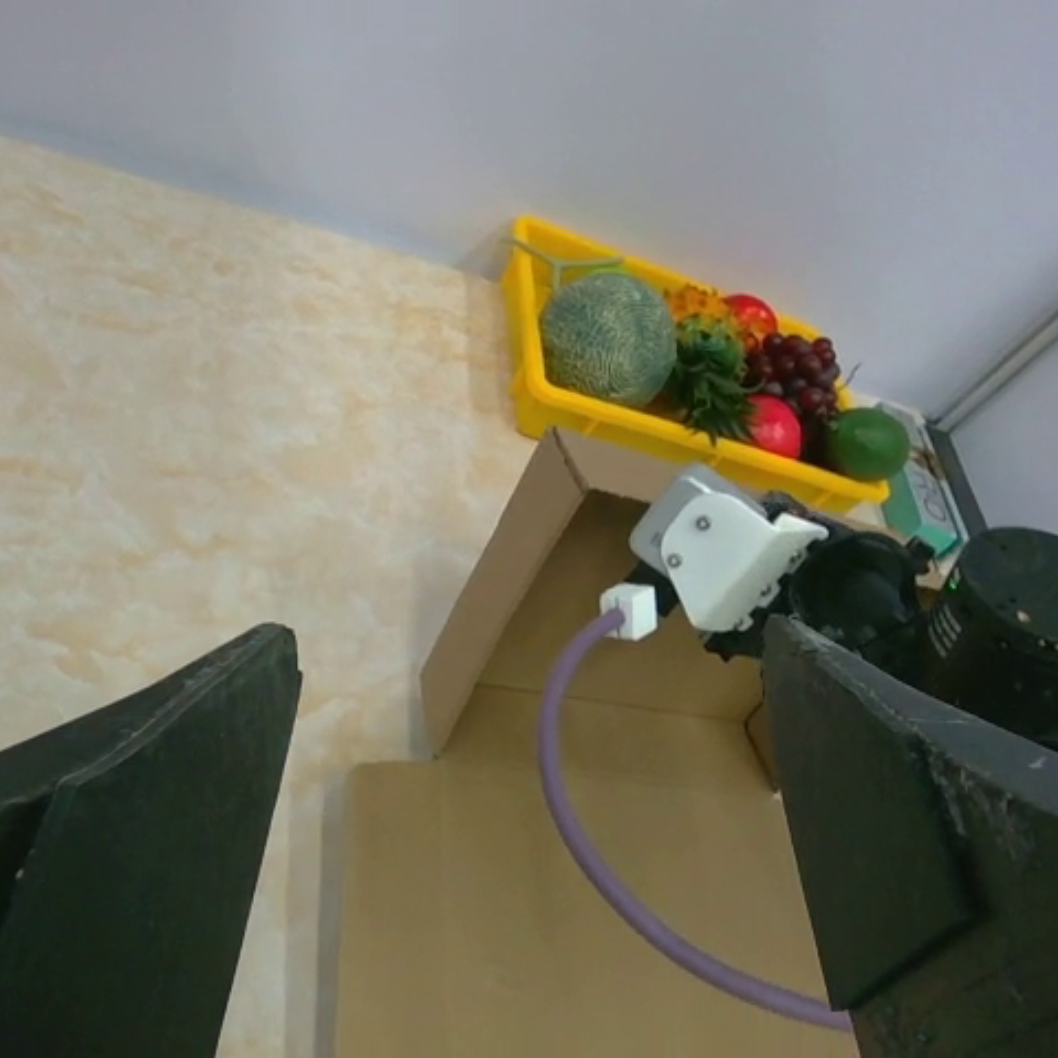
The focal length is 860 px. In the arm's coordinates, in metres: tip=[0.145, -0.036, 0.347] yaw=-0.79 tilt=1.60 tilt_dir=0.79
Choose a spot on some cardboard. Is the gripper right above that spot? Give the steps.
Cardboard: at (481, 948)
Going straight down, the gripper lands at: (210, 1031)
Offset right in the image ≈ 0.128 m
Offset up in the image ≈ 0.051 m
Image right, in the arm's axes = (cos(yaw), sin(yaw)) = (cos(-0.79), sin(-0.79)) = (0.704, -0.710)
Image up, in the arm's axes = (-sin(yaw), cos(yaw)) = (0.710, 0.704)
Move = offset right · image right + offset up · image up = 0.128 · (0.704, -0.710) + 0.051 · (0.710, 0.704) = (0.126, -0.055) m
Goal = tip + move = (0.145, -0.036) + (0.126, -0.055) = (0.271, -0.091) m
Length of the move = √(0.126² + (-0.055)²) = 0.137 m
Lined up (within 0.02 m)? 0.137 ≥ 0.02, so no
